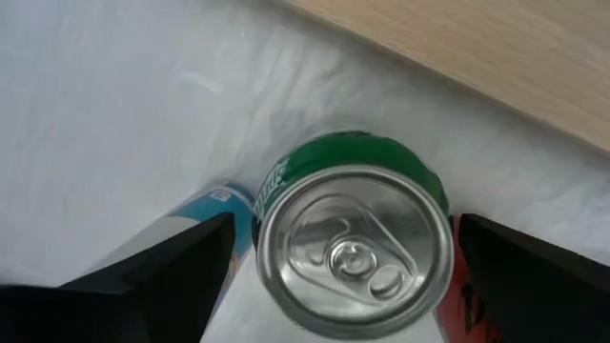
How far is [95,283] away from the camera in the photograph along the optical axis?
6.0 centimetres

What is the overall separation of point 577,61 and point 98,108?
0.901ft

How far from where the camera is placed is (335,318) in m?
0.093

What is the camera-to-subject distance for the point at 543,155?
194 millimetres

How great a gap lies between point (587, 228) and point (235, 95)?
0.249m

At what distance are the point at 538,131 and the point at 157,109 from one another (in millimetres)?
247

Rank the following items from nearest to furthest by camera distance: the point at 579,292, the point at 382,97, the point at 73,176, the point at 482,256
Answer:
the point at 579,292 → the point at 482,256 → the point at 382,97 → the point at 73,176

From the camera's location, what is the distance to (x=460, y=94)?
0.620 ft

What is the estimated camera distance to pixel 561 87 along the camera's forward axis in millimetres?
140

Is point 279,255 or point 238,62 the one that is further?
point 238,62

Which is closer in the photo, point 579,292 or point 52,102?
point 579,292

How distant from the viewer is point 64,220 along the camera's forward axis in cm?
23.3

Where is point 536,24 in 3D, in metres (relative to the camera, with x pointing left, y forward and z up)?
(-0.100, 0.134, 0.066)

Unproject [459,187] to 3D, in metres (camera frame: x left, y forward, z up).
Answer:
(-0.101, 0.203, -0.008)

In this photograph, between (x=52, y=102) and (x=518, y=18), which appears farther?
(x=52, y=102)

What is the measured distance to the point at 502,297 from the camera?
0.084 meters

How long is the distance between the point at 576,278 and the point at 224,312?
233 millimetres

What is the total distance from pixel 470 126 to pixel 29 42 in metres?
0.294

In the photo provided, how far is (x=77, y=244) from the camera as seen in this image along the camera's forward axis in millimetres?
237

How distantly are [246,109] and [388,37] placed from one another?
0.332 ft

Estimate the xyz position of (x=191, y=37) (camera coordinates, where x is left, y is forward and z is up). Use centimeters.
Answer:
(7.4, 19.5, 8.7)

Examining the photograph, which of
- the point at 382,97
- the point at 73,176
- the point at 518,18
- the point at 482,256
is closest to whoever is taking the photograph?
the point at 482,256

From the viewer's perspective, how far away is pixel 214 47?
19.5cm
